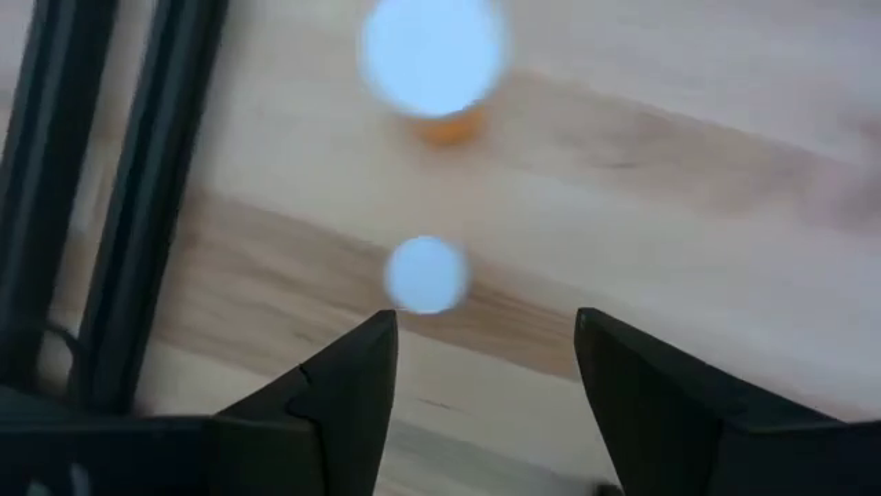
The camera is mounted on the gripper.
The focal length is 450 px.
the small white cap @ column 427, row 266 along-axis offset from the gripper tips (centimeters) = 4.1
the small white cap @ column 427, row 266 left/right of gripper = left
